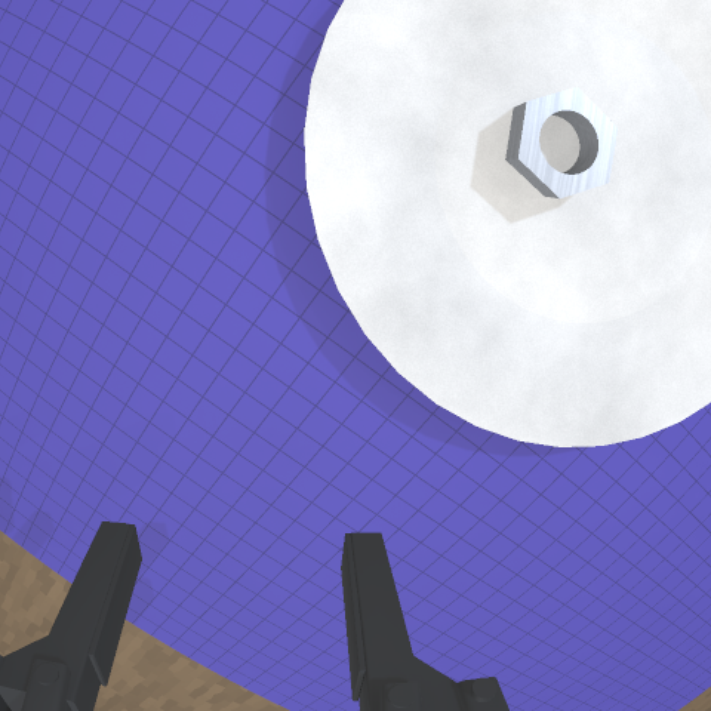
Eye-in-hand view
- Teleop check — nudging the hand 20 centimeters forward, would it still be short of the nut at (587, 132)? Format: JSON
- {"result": false}
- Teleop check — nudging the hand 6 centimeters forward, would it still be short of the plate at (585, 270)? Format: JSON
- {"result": true}
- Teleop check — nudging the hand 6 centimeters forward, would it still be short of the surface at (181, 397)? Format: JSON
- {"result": true}
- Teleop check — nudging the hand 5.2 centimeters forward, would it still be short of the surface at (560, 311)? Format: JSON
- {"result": true}
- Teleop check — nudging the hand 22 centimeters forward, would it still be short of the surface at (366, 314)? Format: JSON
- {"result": false}
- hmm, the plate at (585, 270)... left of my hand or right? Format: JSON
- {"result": "right"}
